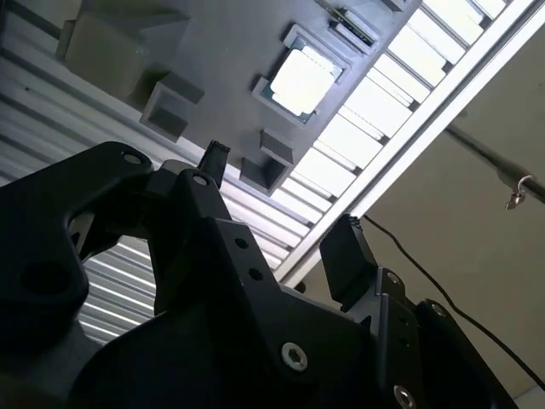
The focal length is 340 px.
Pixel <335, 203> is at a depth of 36 cm.
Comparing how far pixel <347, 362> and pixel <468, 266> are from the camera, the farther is pixel <468, 266>.
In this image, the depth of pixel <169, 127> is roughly 28 cm.
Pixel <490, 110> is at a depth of 115 cm.
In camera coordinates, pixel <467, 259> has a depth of 148 cm.
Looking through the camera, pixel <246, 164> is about 31 cm away.
